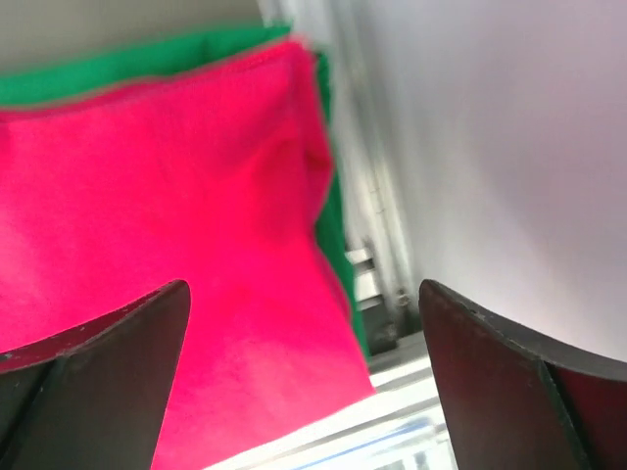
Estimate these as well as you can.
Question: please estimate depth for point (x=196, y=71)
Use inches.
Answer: 6.8

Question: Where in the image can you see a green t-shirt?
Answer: (x=147, y=59)

